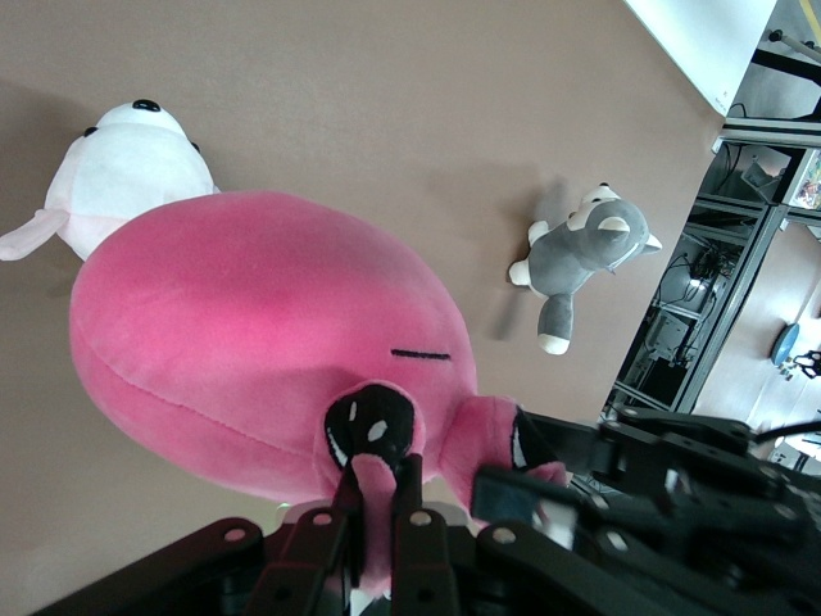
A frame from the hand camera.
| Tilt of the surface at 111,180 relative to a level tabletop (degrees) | 33 degrees |
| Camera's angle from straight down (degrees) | 41 degrees |
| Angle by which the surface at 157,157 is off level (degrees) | 29 degrees |
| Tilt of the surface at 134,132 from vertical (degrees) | 46 degrees |
